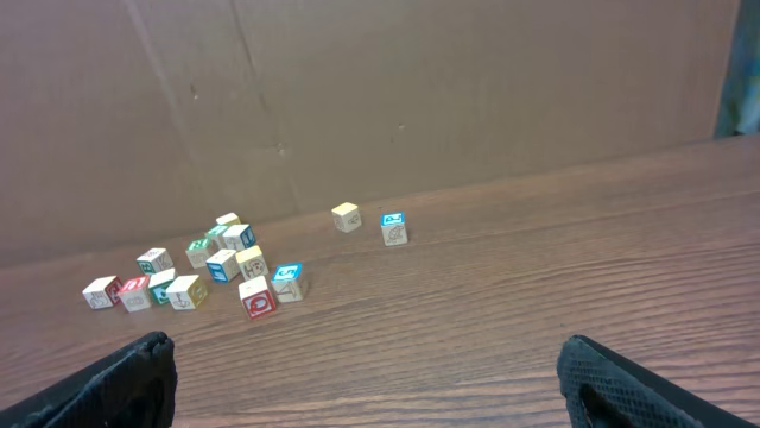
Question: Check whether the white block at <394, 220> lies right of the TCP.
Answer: Yes

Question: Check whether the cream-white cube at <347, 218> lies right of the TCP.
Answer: No

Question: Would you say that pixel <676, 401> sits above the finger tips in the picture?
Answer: No

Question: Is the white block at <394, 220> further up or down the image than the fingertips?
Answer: Up

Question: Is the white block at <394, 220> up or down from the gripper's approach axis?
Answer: down

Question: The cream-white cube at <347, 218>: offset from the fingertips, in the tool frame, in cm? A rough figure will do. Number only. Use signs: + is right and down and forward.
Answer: (-4, 16, 42)

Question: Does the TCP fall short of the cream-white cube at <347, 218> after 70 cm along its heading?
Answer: No

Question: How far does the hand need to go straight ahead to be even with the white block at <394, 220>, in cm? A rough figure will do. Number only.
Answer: 36

